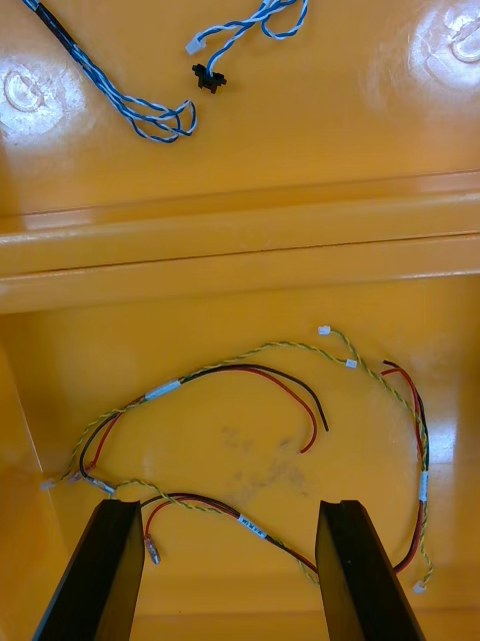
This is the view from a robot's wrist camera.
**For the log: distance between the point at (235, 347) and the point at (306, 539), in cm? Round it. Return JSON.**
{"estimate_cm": 15}

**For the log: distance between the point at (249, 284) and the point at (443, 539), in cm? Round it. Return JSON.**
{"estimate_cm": 24}

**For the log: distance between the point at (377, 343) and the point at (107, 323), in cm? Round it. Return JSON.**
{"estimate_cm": 15}

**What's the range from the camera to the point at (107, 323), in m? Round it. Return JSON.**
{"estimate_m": 0.22}

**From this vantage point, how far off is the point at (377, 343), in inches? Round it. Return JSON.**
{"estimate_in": 9}

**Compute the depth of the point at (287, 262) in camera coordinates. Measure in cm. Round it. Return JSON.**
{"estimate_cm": 14}

